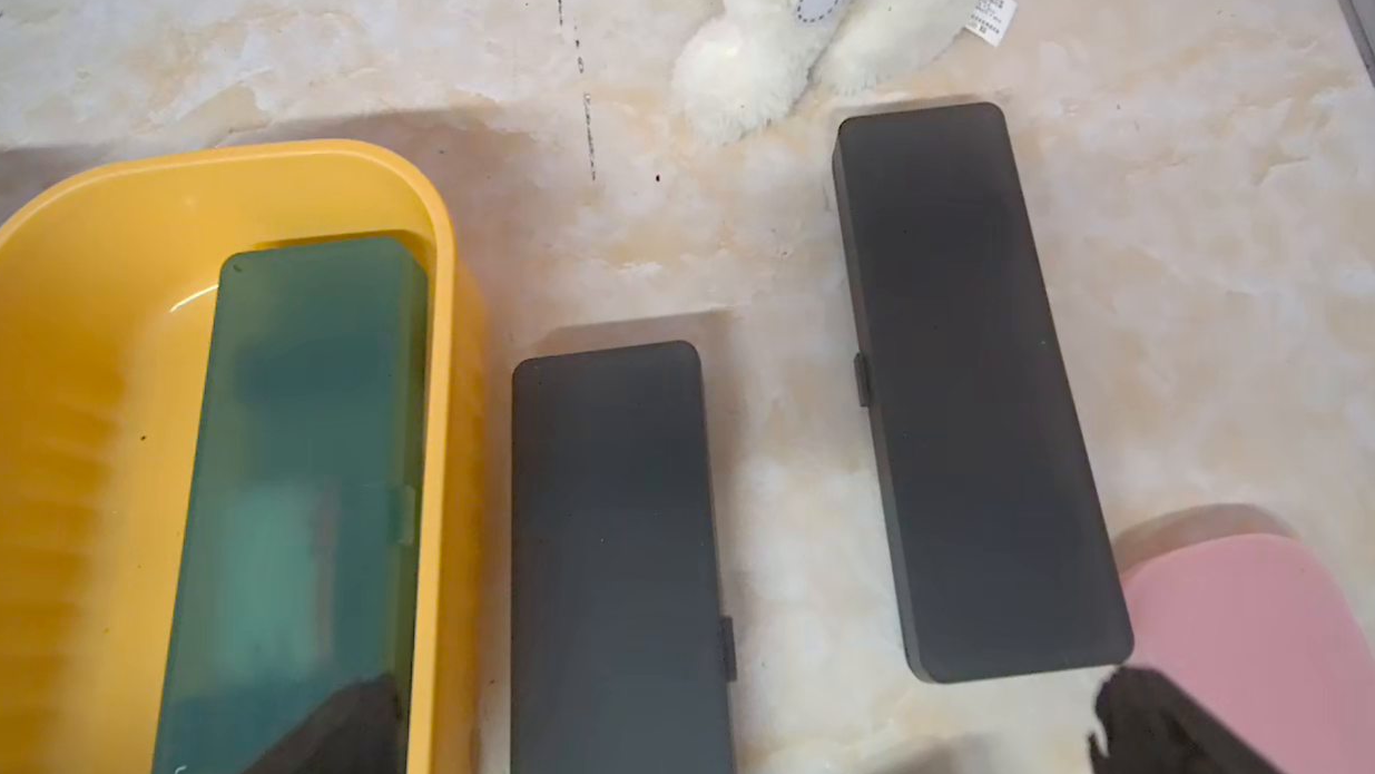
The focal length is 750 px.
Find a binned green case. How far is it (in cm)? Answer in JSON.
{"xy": [292, 621], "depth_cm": 24.1}
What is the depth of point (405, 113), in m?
0.344
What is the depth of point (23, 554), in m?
0.250
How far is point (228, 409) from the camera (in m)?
0.265
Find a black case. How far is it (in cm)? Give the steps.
Pixel: (1012, 604)
Endpoints: (922, 110), (1024, 673)
Span in pixels = √((1024 − 922)² + (673 − 110)²) = 572 px
True span ≈ 19.4 cm
Depth = focal length × true span ÷ span in pixels = 750 × 19.4 ÷ 572 = 25.4 cm
